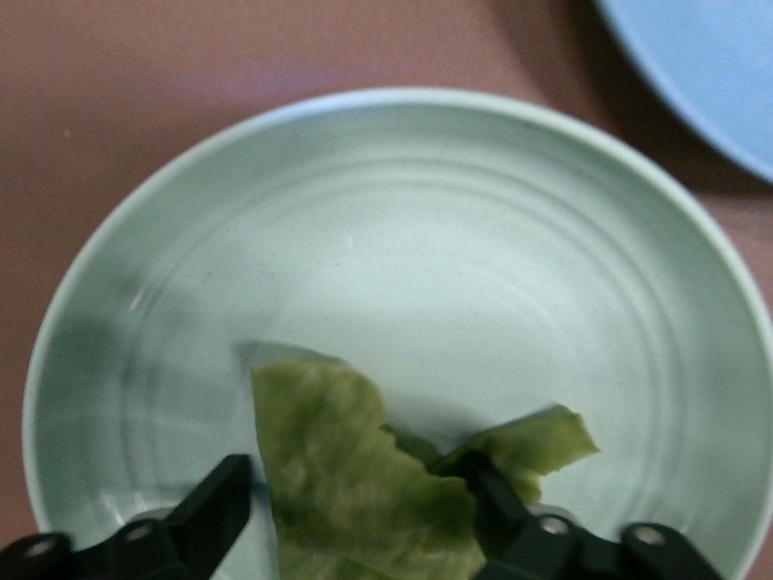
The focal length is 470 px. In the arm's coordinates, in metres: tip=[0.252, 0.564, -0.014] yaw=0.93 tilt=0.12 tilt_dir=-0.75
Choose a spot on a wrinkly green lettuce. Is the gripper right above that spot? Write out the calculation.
Wrinkly green lettuce: pixel (350, 485)
Where the gripper would land: (358, 462)
Error right in the image ≈ -0.001 m
Error up in the image ≈ 0.011 m, after correcting for the viewing angle (in raw pixels, the point is below the landing spot)
Image right, in the arm's axes = (cos(yaw), sin(yaw)) = (cos(0.93), sin(0.93)) = (0.598, 0.802)
Image up, in the arm's axes = (-sin(yaw), cos(yaw)) = (-0.802, 0.598)
Move = error right × image right + error up × image up = -0.001 × (0.598, 0.802) + 0.011 × (-0.802, 0.598) = (-0.009, 0.006) m
New position = tip + move = (0.252, 0.564) + (-0.009, 0.006) = (0.243, 0.570) m
Distance to move = √((-0.009)² + 0.006²) = 0.011 m
Lined up (within 0.02 m)? 0.011 < 0.02, so yes
